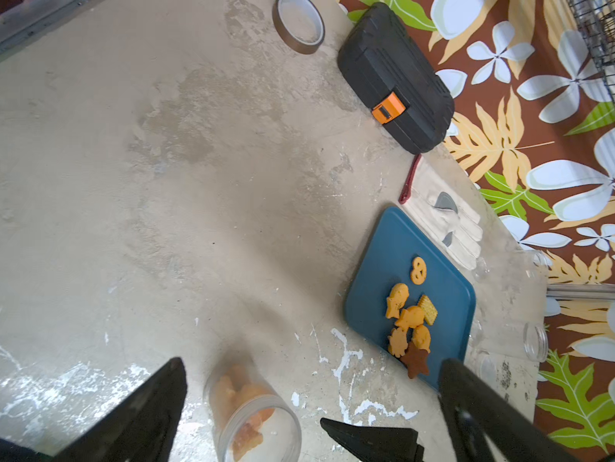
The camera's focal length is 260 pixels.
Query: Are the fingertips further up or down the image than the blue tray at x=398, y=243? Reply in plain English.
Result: In the image, the fingertips appear further down.
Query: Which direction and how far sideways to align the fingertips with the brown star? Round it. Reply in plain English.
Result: Roughly 17 centimetres right.
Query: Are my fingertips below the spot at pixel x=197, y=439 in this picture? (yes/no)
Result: No.
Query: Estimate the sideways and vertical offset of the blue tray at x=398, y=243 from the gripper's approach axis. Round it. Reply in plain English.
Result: Move the gripper 16 centimetres right and 15 centimetres down.
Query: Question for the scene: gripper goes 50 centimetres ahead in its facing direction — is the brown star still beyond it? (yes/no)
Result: no
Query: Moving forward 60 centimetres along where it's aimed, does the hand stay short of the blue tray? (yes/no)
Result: no
